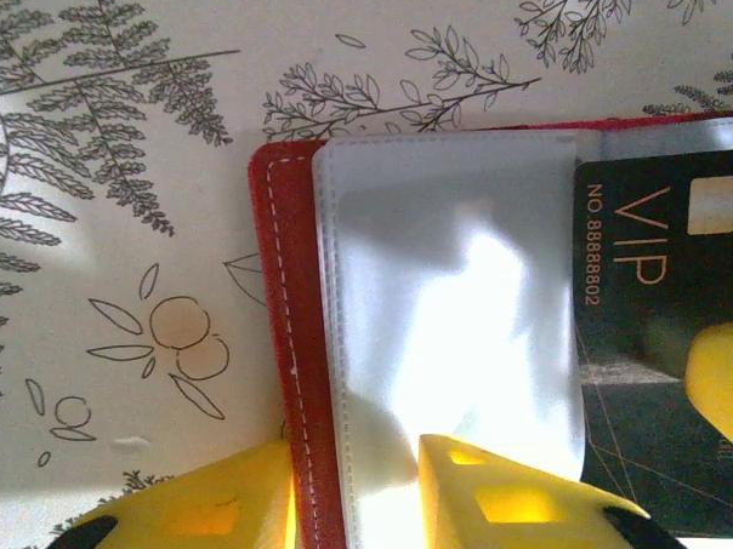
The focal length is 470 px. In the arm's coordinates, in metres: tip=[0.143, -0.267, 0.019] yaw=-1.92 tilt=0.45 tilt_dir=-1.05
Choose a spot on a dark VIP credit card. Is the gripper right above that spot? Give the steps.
Dark VIP credit card: at (653, 217)
Spot straight below the gripper: (357, 460)
Offset right in the picture ≈ 0.057 m
Offset up in the picture ≈ 0.047 m
Picture right, in the arm's axes = (cos(yaw), sin(yaw)) = (cos(-1.92), sin(-1.92)) = (-0.342, -0.940)
Picture up, in the arm's axes = (-sin(yaw), cos(yaw)) = (0.940, -0.342)
Move = offset right * picture right + offset up * picture up = 0.057 * (-0.342, -0.940) + 0.047 * (0.940, -0.342) = (0.025, -0.070) m
Target = tip + move = (0.143, -0.267) + (0.025, -0.070) = (0.168, -0.337) m
Distance to move = sqrt(0.025^2 + (-0.070)^2) = 0.074 m
Lined up (within 0.02 m)? 0.074 >= 0.02, so no
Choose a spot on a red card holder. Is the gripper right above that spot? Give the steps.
Red card holder: at (280, 166)
Spot straight below the gripper: (357, 460)
Offset right in the picture ≈ -0.013 m
Offset up in the picture ≈ 0.057 m
Picture right, in the arm's axes = (cos(yaw), sin(yaw)) = (cos(-1.92), sin(-1.92)) = (-0.342, -0.940)
Picture up, in the arm's axes = (-sin(yaw), cos(yaw)) = (0.940, -0.342)
Move = offset right * picture right + offset up * picture up = -0.013 * (-0.342, -0.940) + 0.057 * (0.940, -0.342) = (0.058, -0.007) m
Target = tip + move = (0.143, -0.267) + (0.058, -0.007) = (0.201, -0.274) m
Distance to move = sqrt(0.058^2 + (-0.007)^2) = 0.058 m
Lined up (within 0.02 m)? 0.058 >= 0.02, so no
